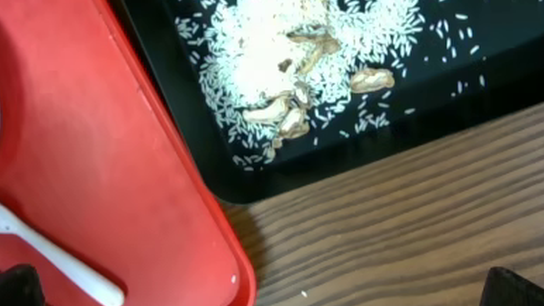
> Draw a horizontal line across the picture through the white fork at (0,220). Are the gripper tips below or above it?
below
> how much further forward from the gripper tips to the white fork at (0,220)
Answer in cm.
22.4
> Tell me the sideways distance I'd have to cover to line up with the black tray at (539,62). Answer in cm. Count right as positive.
+16.6
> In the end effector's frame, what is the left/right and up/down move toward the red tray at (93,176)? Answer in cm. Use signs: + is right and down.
(-12.8, +11.2)
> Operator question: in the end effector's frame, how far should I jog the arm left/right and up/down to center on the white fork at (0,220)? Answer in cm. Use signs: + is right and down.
(-21.0, +15.3)
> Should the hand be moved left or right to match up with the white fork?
left
